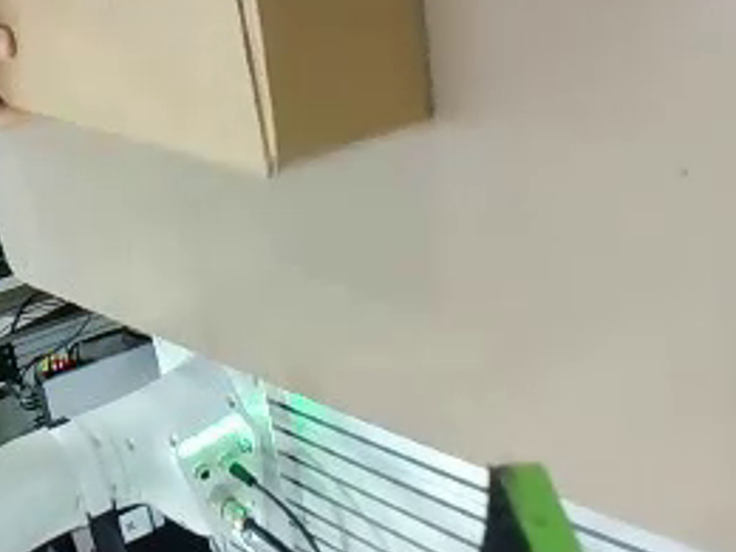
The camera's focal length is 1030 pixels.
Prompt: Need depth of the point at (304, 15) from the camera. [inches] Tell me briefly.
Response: The estimated depth of the point at (304, 15) from the camera is 18.5 in.

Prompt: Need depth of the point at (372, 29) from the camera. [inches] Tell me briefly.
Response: The estimated depth of the point at (372, 29) from the camera is 19.7 in.

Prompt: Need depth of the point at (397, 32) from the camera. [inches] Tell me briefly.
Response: The estimated depth of the point at (397, 32) from the camera is 20.2 in.

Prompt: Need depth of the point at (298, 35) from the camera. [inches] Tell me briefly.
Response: The estimated depth of the point at (298, 35) from the camera is 18.6 in.

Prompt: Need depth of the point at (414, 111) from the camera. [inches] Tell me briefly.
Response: The estimated depth of the point at (414, 111) from the camera is 21.2 in.

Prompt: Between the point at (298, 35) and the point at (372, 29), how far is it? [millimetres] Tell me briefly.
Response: As the crow flies, the point at (372, 29) to the point at (298, 35) is 46 mm.

